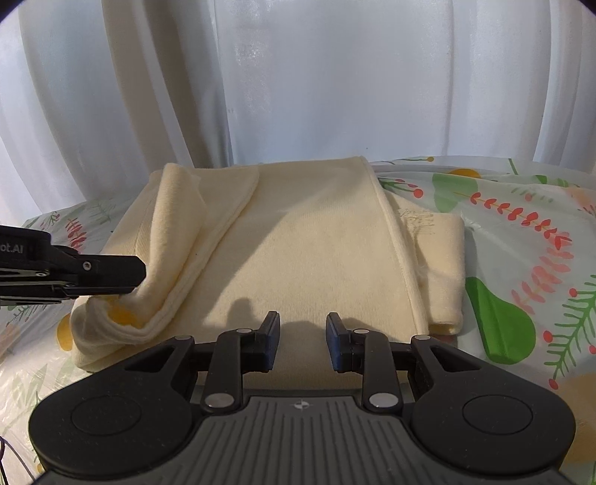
Find the depth of the spot at pixel column 110, row 100. Answer in mm.
320 mm
Range to the spot at pixel column 483, row 103 in mm?
307 mm
Length of the straight line joining the spot at pixel column 483, row 103 and the spot at pixel column 110, row 100 in mm?
564 mm
need distance the spot at pixel column 152, row 290 to the spot at pixel column 484, row 159
Answer in mm.
465 mm
From the camera's point of view, which is nearer: the spot at pixel column 152, row 290 or the spot at pixel column 484, row 159?
the spot at pixel column 152, row 290
How far is the spot at pixel column 536, row 264 from where the picture was taken in mm?
185 mm
Need the farther of the spot at pixel column 408, row 212 and the spot at pixel column 212, row 285 from the camera.
the spot at pixel column 408, row 212
